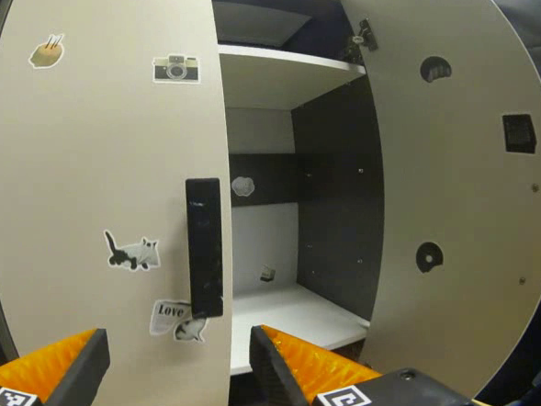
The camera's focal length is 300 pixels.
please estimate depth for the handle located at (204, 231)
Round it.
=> Roughly 24 centimetres
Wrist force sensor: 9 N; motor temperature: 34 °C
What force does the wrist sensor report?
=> The wrist force sensor reports 9 N.
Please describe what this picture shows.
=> The picture shows a pale cabinet with stickers on its doors, the right door open to reveal mostly bare shelves, and two orange and black gripper fingers in the foreground.
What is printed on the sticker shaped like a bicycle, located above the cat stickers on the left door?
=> The sticker above the cat stickers on the left door is shaped like a camera, not a bicycle.
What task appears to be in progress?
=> Possibly opening or closing a cabinet.
